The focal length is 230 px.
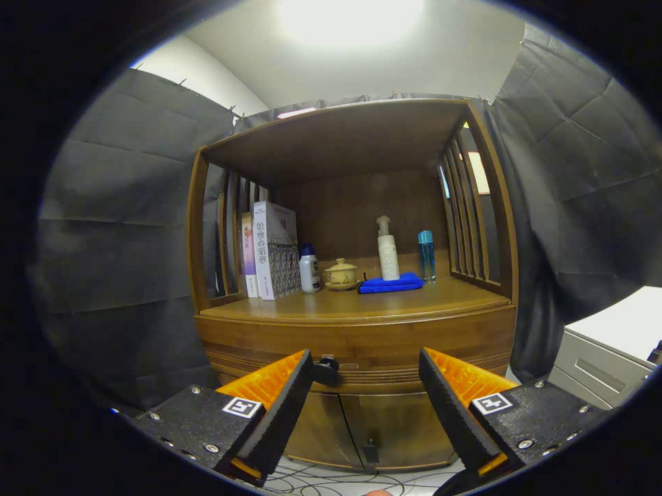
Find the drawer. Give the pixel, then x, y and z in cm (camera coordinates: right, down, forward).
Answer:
[391,358], at (7.5, 16.7, 25.6)

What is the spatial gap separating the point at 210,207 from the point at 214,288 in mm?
445

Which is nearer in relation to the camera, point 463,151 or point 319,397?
point 319,397

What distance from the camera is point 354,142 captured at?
434 millimetres

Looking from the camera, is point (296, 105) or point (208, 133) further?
point (296, 105)

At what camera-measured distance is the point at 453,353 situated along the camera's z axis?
9.28 inches

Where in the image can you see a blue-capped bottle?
(426,254)

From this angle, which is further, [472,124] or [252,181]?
[252,181]

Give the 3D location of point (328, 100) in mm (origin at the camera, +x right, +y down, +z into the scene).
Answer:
(-68, -1219, 1301)

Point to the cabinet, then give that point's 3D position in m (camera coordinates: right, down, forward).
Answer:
[356,344], at (0.030, 0.145, 0.270)

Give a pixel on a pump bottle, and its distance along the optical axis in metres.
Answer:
(387, 251), 0.525 metres

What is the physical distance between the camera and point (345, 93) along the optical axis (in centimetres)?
201.5

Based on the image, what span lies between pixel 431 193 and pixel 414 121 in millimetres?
294

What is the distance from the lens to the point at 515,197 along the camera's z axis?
845mm

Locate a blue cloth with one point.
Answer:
(399, 284)

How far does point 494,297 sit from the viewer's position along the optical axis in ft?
0.84

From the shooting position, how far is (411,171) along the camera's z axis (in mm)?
599

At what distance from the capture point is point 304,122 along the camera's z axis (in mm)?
346

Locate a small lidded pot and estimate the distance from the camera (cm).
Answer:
(341, 275), 51.0 cm

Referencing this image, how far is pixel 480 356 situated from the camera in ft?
0.73

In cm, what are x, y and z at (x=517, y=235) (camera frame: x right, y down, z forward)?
(92.7, -8.8, 85.1)

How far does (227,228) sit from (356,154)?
1.171 ft

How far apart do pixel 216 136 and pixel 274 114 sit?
478 mm
